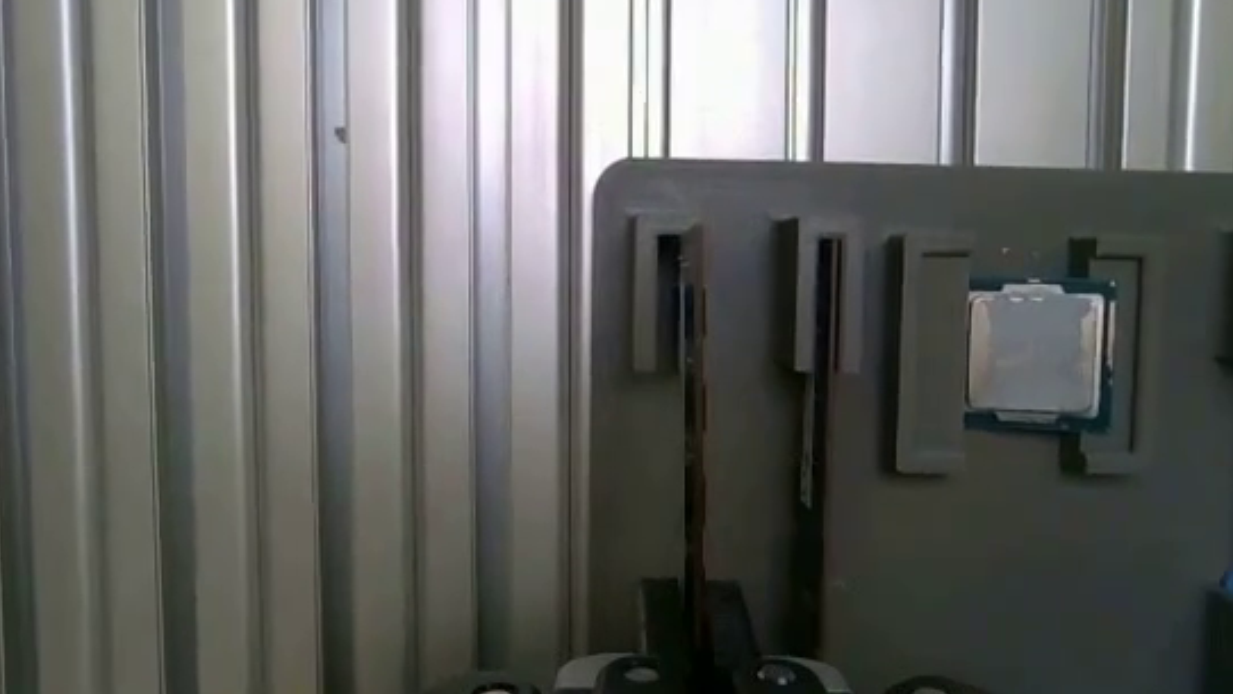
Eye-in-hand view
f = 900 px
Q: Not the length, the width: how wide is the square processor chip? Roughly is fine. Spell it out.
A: Thirty-three millimetres
